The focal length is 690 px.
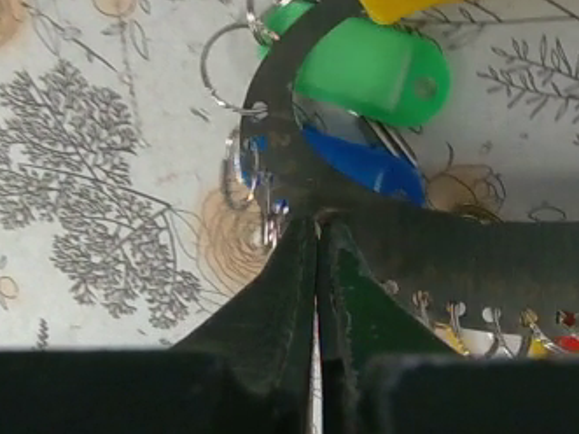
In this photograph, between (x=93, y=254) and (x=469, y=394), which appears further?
(x=93, y=254)

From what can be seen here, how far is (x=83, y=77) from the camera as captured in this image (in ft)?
0.624

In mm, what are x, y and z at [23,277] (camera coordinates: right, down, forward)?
(-83, 18, 220)

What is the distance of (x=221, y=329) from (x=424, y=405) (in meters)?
0.057

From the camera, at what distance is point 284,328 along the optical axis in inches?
3.48

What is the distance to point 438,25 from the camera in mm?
157

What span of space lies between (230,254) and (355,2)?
0.079m

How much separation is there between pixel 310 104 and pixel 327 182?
23 millimetres

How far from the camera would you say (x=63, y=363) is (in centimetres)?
3.6

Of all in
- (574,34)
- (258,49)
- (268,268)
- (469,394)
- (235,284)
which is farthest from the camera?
(235,284)

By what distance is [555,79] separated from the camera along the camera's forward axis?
0.502 ft

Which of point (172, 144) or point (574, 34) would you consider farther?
point (172, 144)

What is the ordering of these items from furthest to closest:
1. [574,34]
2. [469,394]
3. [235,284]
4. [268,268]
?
[235,284] → [574,34] → [268,268] → [469,394]

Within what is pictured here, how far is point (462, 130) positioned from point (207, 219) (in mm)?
75

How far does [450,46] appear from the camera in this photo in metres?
0.158

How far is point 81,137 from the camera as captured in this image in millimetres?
197

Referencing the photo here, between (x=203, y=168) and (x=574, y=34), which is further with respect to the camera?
(x=203, y=168)

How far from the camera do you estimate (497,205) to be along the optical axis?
0.167 metres

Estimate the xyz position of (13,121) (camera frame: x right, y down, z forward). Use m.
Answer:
(-0.081, -0.028, 0.202)

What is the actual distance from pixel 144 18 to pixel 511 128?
0.098 m

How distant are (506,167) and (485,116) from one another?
0.044ft

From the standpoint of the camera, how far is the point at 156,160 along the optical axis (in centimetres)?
19.2

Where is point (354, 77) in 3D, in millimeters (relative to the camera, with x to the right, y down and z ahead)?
(15, -33, 159)
